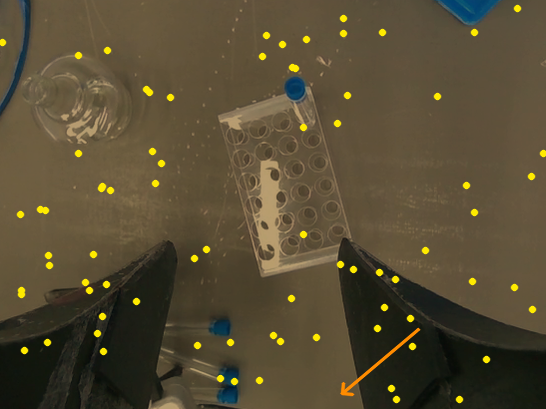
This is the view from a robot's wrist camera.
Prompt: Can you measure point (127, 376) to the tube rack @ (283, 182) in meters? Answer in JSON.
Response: {"answer_m": 0.249}

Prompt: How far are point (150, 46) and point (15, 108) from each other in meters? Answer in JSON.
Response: {"answer_m": 0.153}

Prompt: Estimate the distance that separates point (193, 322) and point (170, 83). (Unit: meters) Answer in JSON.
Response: {"answer_m": 0.218}

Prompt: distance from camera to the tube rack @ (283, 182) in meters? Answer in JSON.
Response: {"answer_m": 0.332}

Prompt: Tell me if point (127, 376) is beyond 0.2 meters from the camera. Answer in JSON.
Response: {"answer": false}

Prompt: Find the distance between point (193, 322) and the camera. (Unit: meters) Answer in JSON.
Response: {"answer_m": 0.358}

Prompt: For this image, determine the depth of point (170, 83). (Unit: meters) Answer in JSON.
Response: {"answer_m": 0.346}

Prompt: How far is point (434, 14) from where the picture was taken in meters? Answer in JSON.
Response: {"answer_m": 0.306}

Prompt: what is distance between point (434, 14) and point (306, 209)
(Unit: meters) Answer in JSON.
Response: {"answer_m": 0.186}

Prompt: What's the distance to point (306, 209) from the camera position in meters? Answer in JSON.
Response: {"answer_m": 0.331}

